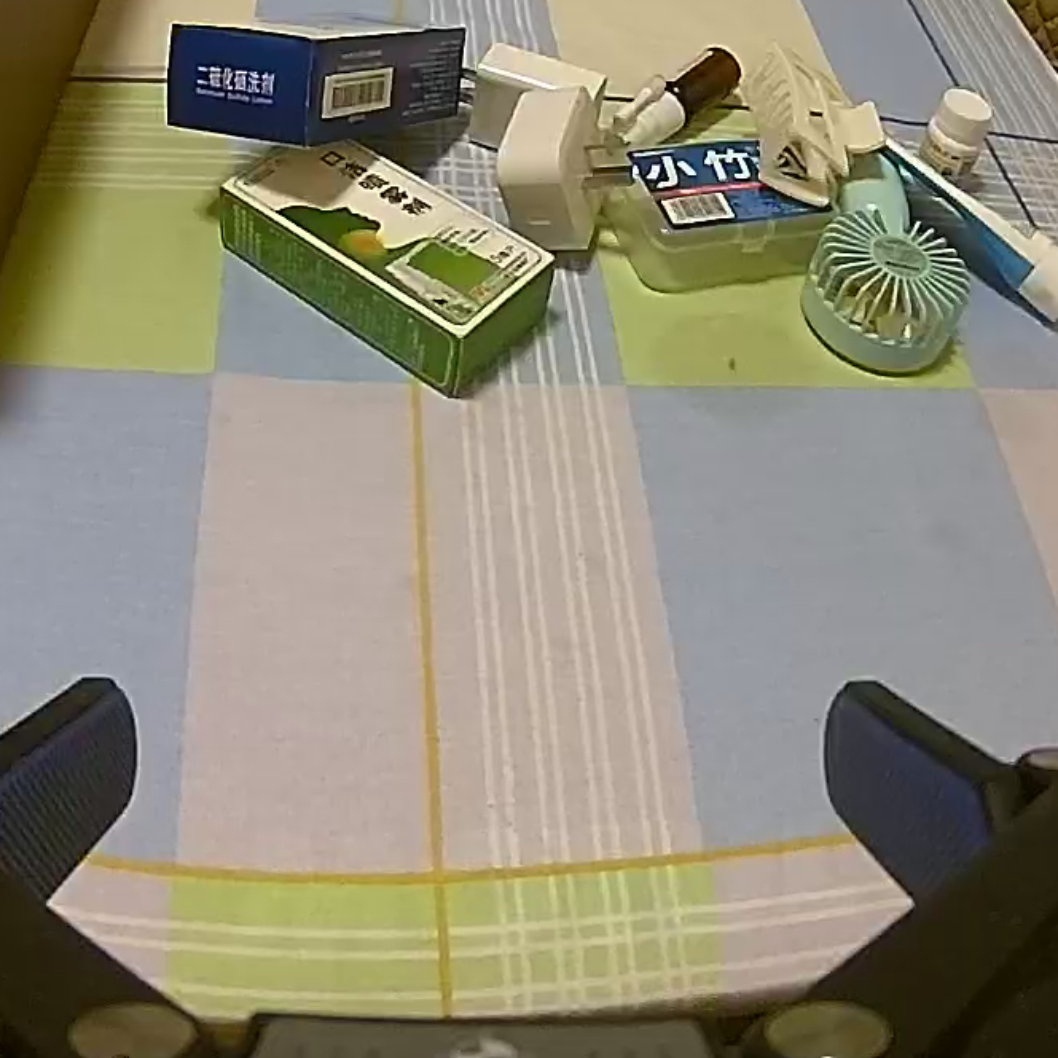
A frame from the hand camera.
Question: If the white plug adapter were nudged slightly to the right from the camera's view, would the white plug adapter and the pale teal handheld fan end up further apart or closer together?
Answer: closer together

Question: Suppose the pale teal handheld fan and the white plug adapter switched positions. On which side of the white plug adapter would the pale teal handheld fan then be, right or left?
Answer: left

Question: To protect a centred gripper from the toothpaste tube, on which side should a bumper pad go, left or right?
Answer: right

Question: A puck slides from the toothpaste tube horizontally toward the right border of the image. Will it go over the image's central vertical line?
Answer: no

